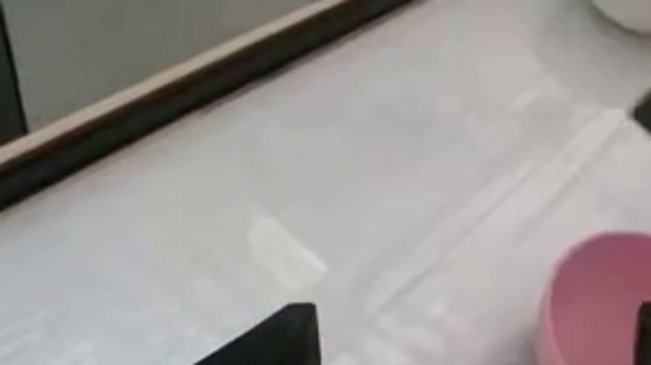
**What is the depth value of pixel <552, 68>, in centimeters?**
68.5 centimeters

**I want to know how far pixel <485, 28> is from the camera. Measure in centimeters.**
70.2 centimeters

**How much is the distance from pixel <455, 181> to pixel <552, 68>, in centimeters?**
18.8 centimeters

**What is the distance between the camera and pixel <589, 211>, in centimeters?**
58.4 centimeters

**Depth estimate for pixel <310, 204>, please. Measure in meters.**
0.539 meters

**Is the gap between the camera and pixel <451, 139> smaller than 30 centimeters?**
no

